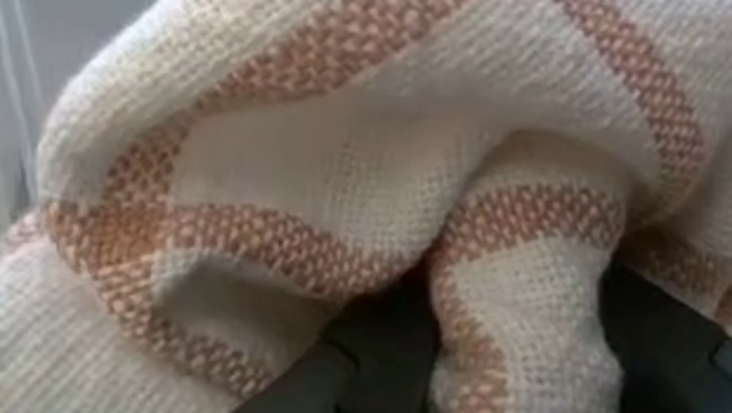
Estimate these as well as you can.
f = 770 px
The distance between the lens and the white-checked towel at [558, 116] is 7.4 cm.
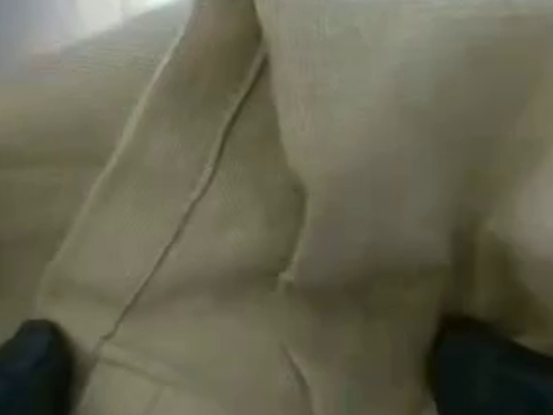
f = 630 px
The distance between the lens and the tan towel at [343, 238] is 9.6 cm.
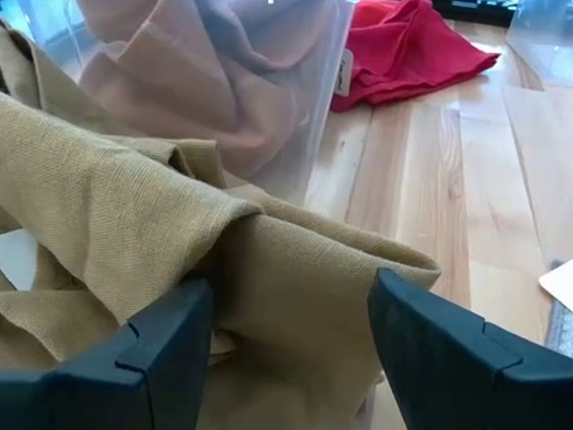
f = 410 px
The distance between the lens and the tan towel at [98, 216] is 11.6 cm.
